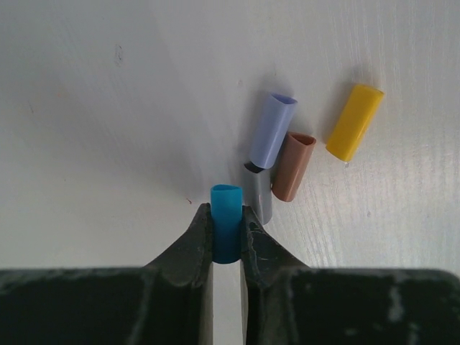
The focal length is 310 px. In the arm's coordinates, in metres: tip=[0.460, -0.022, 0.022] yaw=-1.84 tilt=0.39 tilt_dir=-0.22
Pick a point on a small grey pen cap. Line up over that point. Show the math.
Small grey pen cap: at (256, 175)
Spot straight below the gripper: (229, 202)
Error right in the picture ≈ 0.013 m
Error up in the picture ≈ 0.022 m
Picture right, in the arm's axes = (cos(yaw), sin(yaw)) = (cos(-1.84), sin(-1.84)) = (-0.266, -0.964)
Picture up, in the arm's axes = (-sin(yaw), cos(yaw)) = (0.964, -0.266)
Move = error right * picture right + error up * picture up = 0.013 * (-0.266, -0.964) + 0.022 * (0.964, -0.266) = (0.018, -0.018) m
New position = tip + move = (0.460, -0.022) + (0.018, -0.018) = (0.478, -0.040) m
Distance to move = sqrt(0.018^2 + (-0.018)^2) = 0.025 m
Lined up before the move (within 0.02 m)? 0.025 >= 0.02, so no
